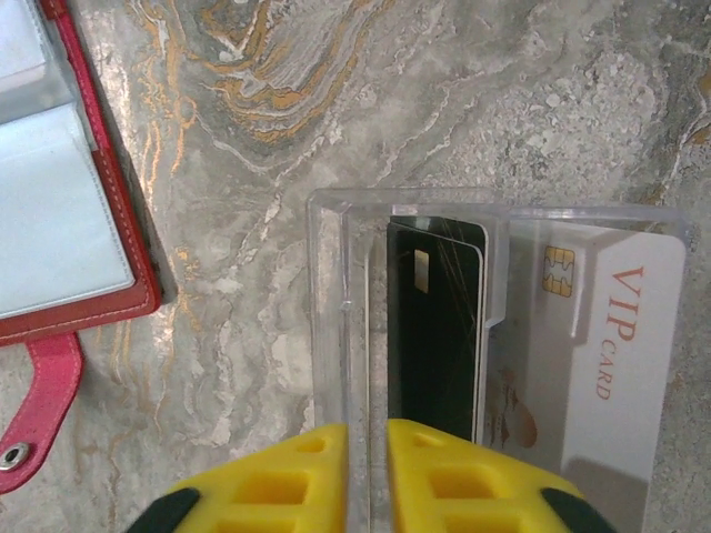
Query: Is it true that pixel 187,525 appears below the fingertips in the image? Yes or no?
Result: Yes.
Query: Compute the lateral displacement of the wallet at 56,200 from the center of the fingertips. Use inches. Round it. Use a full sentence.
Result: The left-right offset of the wallet at 56,200 with respect to the end effector is 4 in to the left.
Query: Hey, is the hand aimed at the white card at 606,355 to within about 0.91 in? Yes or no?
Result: No.
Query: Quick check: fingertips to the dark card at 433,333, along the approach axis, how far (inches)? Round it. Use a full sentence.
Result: Projected onto the approach axis, the distance from the fingertips to the dark card at 433,333 comes to 1 in.
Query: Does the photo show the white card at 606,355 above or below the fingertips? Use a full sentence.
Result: The white card at 606,355 appears above the fingertips in the photo.
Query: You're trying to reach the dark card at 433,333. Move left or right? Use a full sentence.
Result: In this image, the dark card at 433,333 sits on the gripper's right.
